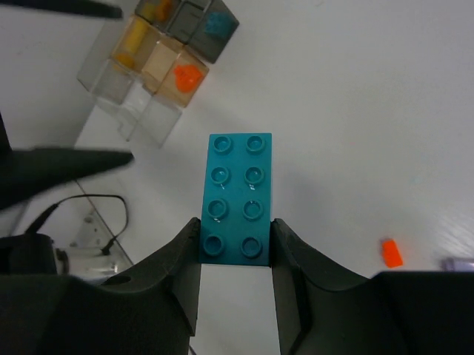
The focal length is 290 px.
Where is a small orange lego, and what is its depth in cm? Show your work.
Location: (188, 74)
Edges: (187, 65), (189, 92)
Apparent size = √((189 − 187)² + (92 − 65)²) = 27 px
Real size ≈ 4.0 cm
Depth = focal length × real size ÷ apparent size = 290 × 4.0 ÷ 27 = 43.0 cm
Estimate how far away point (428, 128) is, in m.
0.28
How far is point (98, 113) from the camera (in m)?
0.59
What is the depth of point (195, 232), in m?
0.12
